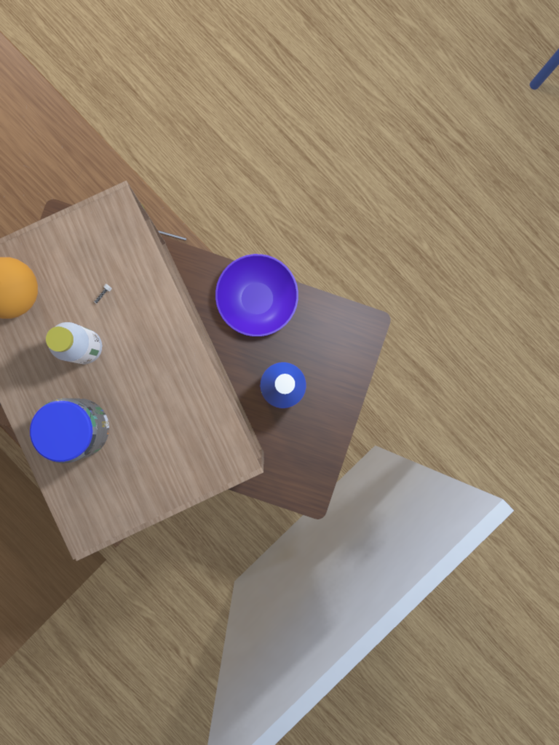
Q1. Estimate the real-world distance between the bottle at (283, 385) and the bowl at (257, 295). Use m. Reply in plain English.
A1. The distance is about 0.35m.

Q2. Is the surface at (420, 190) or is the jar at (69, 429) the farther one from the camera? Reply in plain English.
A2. Farther: the surface at (420, 190)

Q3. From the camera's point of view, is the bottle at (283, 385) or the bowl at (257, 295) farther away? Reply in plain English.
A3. The bowl is the farther one.

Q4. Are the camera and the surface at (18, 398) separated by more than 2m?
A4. No

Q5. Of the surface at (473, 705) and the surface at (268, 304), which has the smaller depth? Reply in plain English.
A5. The surface at (268, 304) is nearer the lens.

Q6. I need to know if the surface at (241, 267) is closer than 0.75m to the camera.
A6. No

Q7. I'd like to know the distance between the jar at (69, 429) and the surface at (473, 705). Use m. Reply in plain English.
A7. ~1.68m

